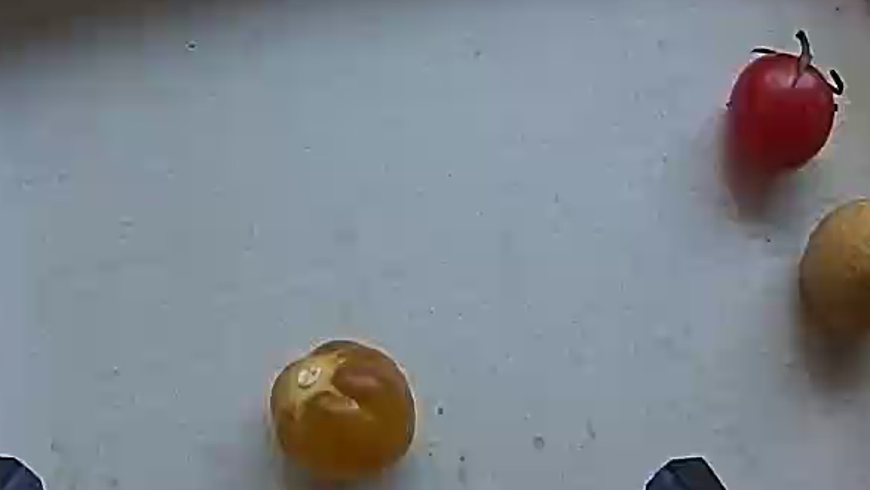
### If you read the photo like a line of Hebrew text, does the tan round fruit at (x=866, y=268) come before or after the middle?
before

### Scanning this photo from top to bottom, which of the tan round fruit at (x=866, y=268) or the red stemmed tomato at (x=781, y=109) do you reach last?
the tan round fruit

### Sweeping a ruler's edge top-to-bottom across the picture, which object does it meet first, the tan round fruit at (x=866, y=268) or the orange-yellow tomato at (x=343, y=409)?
the tan round fruit

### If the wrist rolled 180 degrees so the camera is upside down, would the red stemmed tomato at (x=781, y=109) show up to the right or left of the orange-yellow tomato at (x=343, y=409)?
left

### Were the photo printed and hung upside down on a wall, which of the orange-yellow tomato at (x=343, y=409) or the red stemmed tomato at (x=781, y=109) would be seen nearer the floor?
the red stemmed tomato

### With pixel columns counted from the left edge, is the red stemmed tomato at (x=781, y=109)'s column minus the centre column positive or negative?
positive

